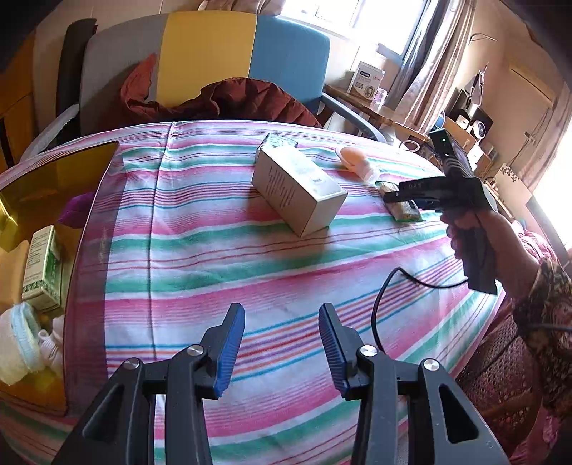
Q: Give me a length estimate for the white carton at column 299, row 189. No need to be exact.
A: 11cm
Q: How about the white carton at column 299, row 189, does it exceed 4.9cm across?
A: yes
